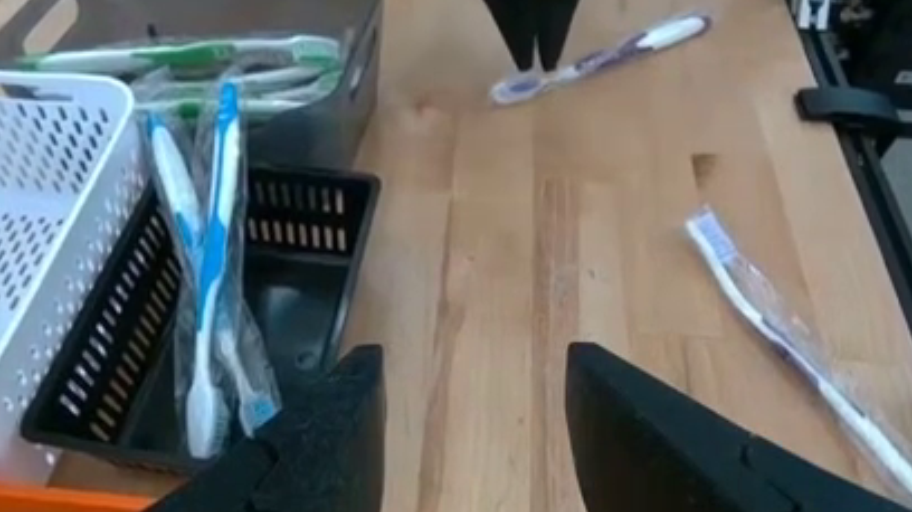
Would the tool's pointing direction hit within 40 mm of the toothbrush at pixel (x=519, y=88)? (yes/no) No.
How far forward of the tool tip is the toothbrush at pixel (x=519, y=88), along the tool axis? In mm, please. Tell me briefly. Looks like 383 mm.
